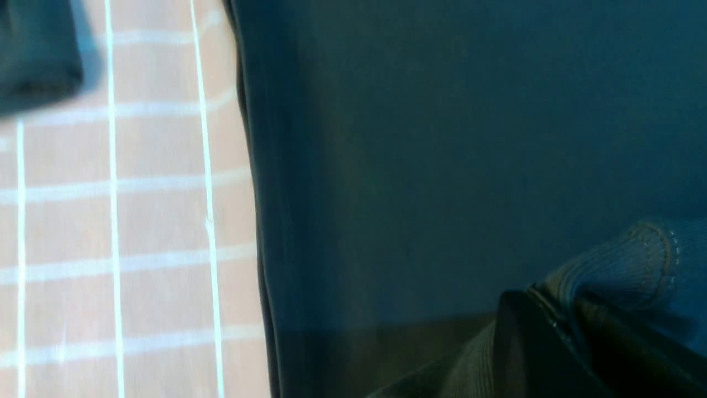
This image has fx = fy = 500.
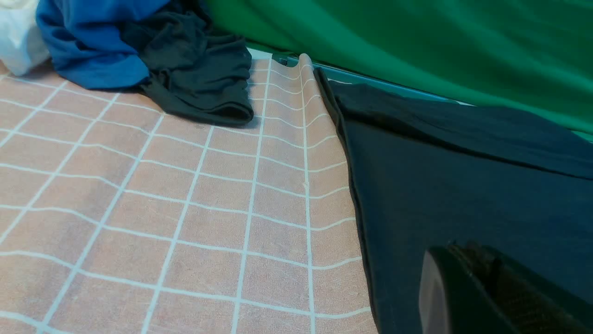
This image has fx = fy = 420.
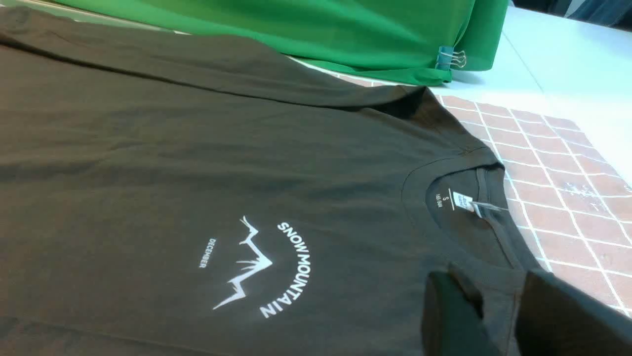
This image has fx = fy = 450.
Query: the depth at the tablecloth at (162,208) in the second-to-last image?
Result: Approximately 31.2 centimetres.
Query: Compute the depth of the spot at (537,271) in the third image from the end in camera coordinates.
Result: Approximately 25.1 centimetres.
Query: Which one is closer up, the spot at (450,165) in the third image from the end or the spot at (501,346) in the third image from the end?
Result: The spot at (501,346) in the third image from the end.
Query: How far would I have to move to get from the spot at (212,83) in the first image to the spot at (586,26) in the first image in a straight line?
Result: Approximately 21.9 centimetres.
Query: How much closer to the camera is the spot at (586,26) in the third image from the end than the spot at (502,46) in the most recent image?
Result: 64.1 centimetres.
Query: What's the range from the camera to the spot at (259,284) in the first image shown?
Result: Approximately 26.2 centimetres.
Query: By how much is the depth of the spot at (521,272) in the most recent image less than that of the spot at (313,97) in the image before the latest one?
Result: 15.4 centimetres.
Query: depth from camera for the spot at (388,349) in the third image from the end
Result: Approximately 24.9 centimetres.
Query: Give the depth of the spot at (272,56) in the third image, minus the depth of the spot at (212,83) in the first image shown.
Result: 34.1 centimetres.
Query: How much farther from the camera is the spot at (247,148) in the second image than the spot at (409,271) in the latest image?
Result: 6.7 centimetres.
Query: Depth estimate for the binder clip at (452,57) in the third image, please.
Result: Approximately 67.9 centimetres.
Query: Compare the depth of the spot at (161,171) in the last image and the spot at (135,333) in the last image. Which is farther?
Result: The spot at (161,171) in the last image.
